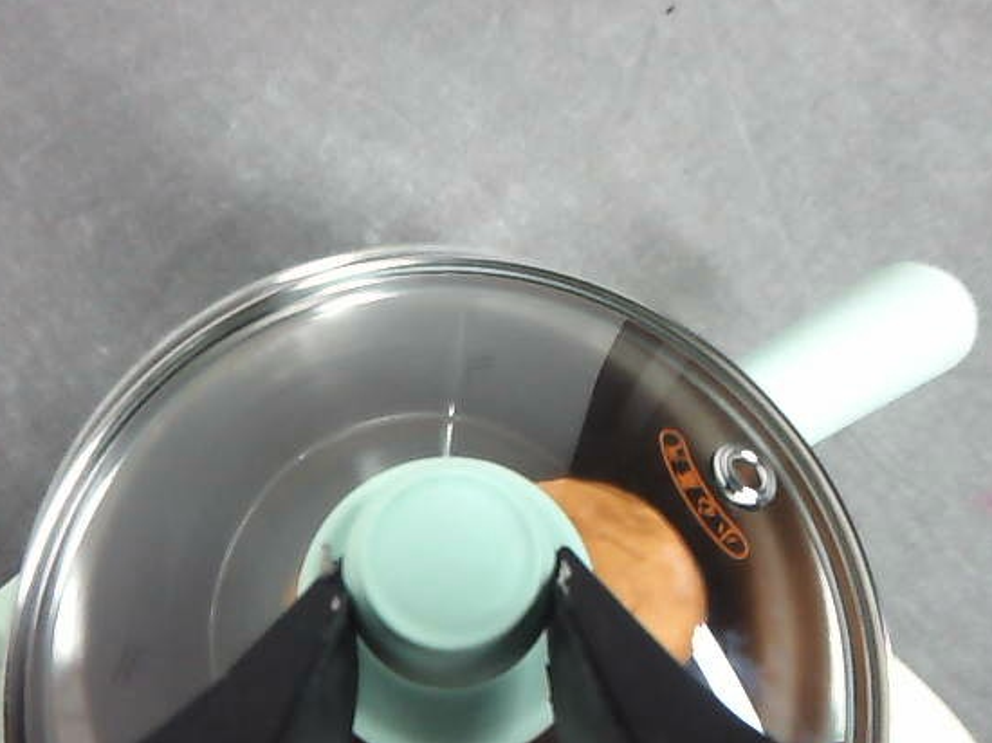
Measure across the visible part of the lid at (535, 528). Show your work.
Actual size ≈ 15.9 cm
Opposite edges: (37, 527), (852, 530)
Apparent size = √((852 - 37)² + (530 - 527)²) = 815 px
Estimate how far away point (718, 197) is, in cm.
35.8
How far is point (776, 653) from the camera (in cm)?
16.3
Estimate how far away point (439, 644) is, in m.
0.11
